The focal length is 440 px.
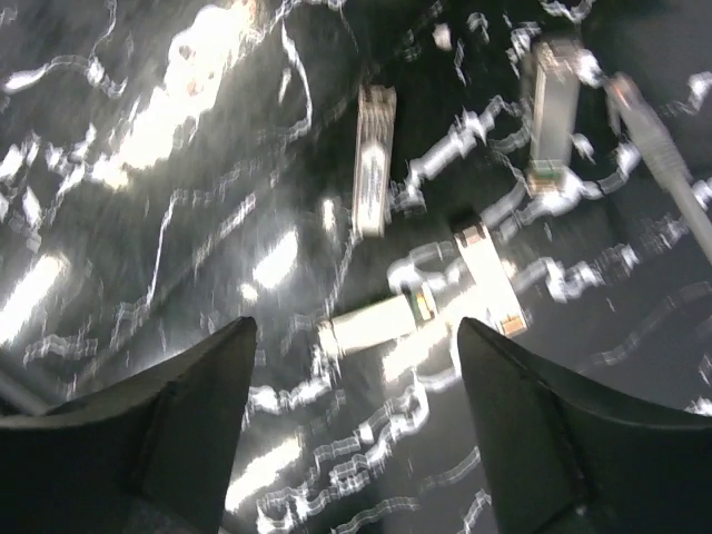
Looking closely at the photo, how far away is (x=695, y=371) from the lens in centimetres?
21.3

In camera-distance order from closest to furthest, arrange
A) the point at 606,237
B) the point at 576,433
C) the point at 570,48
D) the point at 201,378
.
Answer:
the point at 576,433 < the point at 201,378 < the point at 570,48 < the point at 606,237

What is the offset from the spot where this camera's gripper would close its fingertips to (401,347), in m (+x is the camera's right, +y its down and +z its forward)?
(0.022, 0.018, 0.067)

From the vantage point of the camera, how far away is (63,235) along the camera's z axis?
0.668 feet

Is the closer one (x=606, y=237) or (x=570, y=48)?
(x=570, y=48)

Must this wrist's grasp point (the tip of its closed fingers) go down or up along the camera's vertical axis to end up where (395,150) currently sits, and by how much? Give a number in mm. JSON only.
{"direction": "up", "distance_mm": 70}

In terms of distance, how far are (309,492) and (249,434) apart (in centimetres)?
5.2

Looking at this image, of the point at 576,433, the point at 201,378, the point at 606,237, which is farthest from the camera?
the point at 606,237

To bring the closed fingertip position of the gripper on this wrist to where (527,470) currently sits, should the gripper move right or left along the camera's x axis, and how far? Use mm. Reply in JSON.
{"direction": "right", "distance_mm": 37}

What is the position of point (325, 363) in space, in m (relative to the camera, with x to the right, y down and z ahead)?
(-0.018, 0.046, 0.222)

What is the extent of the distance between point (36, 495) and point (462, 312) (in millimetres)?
177

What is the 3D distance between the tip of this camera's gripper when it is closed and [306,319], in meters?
0.07

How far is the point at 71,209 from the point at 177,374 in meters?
0.15

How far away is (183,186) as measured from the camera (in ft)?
0.63

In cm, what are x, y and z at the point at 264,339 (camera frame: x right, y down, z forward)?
(-4.8, 3.4, 21.9)

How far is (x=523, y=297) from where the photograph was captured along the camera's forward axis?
204 mm

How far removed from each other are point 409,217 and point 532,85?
0.234 ft

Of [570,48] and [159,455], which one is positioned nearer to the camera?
[159,455]

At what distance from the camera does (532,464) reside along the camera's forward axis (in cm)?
8.7

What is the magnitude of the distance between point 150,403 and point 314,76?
0.14 m

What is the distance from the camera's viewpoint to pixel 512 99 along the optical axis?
0.569ft

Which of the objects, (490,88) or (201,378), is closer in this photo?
(201,378)

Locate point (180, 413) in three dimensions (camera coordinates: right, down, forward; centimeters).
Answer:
(-3.7, 2.9, 9.0)

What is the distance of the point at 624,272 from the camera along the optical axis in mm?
197

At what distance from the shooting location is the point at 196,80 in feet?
0.58

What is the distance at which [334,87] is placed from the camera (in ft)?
0.57

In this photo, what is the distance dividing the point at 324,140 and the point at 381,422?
0.15 meters
